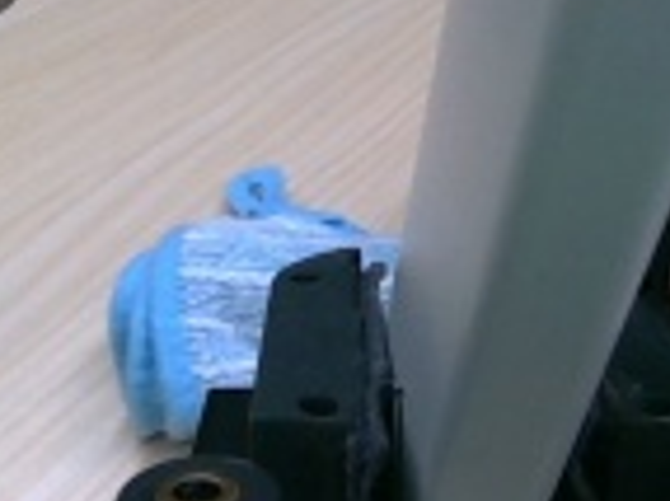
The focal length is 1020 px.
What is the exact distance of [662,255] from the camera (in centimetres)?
22.8

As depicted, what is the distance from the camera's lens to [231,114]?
0.412 m

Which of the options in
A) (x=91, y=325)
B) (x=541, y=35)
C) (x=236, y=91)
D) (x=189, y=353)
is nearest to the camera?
(x=541, y=35)

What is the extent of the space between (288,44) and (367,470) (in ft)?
1.285

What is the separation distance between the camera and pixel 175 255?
26.7 centimetres

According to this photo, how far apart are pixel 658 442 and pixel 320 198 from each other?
0.301 metres

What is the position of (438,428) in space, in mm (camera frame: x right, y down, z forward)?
(8, 13, 75)

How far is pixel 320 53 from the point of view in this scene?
1.485 feet

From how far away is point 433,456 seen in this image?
0.250ft

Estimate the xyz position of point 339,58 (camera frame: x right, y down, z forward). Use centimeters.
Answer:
(0.2, -8.4, 45.1)

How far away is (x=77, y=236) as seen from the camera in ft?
1.150

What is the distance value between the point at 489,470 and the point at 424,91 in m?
0.369

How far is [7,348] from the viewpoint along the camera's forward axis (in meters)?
0.309

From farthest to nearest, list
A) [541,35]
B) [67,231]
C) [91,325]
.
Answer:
[67,231] > [91,325] > [541,35]

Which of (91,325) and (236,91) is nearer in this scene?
(91,325)

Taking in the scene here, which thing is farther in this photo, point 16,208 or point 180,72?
point 180,72

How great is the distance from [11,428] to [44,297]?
0.177 feet

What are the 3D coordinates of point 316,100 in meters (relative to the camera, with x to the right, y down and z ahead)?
(-0.007, -0.062, 0.424)

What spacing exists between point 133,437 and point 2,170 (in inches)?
5.43

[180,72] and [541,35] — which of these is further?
[180,72]

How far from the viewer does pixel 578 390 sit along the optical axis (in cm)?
7.1

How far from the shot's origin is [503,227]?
64mm

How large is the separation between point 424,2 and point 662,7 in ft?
1.491
